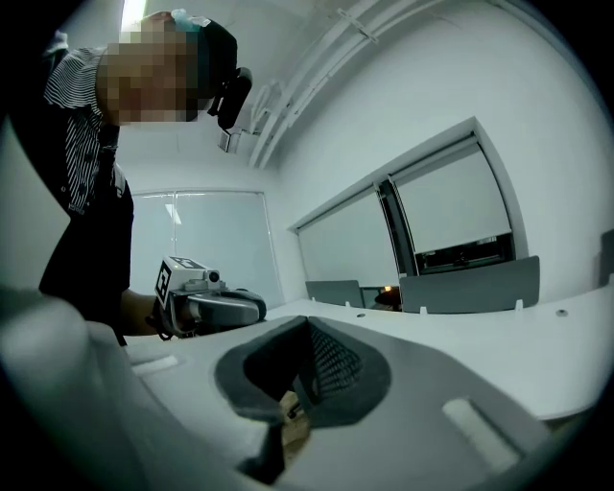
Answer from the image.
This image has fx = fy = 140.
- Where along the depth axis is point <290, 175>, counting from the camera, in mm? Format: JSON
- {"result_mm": 1921}
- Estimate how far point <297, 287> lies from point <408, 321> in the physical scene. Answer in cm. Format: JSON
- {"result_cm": 147.2}
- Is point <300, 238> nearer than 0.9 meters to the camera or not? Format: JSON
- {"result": false}
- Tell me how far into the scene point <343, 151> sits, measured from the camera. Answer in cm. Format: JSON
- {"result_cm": 116.9}
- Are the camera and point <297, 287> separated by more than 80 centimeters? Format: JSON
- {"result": true}
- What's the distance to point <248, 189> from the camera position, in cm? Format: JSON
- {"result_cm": 184.2}
